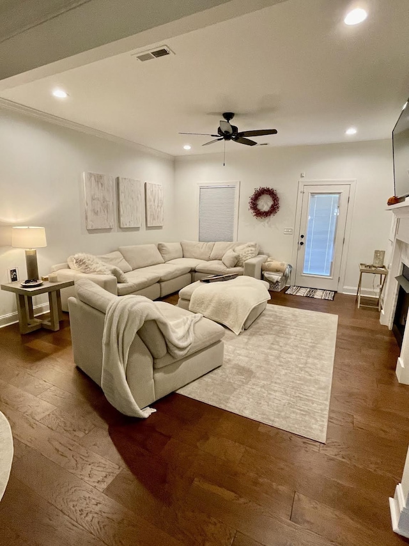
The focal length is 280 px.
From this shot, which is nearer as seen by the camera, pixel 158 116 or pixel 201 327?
pixel 201 327

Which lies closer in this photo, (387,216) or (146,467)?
(146,467)

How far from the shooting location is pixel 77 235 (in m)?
4.37

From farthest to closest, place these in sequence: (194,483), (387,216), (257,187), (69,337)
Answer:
(257,187)
(387,216)
(69,337)
(194,483)

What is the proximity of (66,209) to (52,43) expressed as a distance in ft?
8.54

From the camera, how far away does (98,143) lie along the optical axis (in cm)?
457

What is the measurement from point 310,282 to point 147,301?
14.4 feet

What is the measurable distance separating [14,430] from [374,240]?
18.3 ft

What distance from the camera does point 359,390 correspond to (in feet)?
7.80

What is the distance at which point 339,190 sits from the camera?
16.7ft

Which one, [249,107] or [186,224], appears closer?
[249,107]

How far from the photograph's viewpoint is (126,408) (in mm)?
1954

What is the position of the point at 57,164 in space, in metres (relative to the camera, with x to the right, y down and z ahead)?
(-2.10, -1.55, 3.97)

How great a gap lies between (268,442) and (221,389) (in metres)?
0.60

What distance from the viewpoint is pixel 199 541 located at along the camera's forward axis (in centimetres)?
125

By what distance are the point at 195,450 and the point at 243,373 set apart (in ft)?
3.10

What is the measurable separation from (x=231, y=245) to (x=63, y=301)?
11.1 ft

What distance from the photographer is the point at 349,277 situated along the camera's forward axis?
206 inches

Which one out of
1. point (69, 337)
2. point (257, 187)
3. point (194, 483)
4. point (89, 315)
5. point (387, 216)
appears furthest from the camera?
point (257, 187)

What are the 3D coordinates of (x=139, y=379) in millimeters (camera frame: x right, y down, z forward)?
(-465, 763, 1992)

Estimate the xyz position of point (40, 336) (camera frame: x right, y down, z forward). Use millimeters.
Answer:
(-1957, 759, 3316)

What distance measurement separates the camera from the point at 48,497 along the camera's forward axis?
1.44m

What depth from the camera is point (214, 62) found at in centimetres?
237
